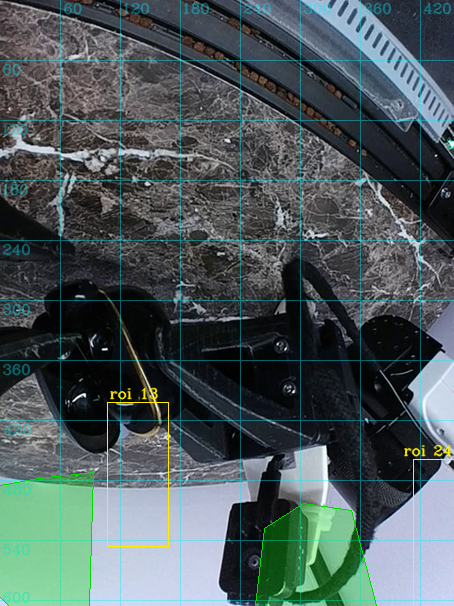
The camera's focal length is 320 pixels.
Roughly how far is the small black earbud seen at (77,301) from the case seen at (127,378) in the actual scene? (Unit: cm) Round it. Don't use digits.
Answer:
Three centimetres
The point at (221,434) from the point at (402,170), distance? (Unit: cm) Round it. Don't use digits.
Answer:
Thirty-one centimetres
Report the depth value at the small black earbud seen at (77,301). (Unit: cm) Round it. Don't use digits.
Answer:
Ten centimetres
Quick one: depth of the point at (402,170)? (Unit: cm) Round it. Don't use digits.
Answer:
Thirty centimetres
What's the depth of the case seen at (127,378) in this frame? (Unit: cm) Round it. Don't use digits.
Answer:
Ten centimetres
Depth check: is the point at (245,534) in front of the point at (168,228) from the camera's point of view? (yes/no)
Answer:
Yes
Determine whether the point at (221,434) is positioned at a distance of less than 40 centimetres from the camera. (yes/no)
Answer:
Yes
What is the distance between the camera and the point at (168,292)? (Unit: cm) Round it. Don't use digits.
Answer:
Thirty-one centimetres
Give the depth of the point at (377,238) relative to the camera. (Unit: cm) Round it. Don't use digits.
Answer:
Thirty-five centimetres
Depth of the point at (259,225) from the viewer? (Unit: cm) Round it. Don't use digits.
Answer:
Twenty-nine centimetres
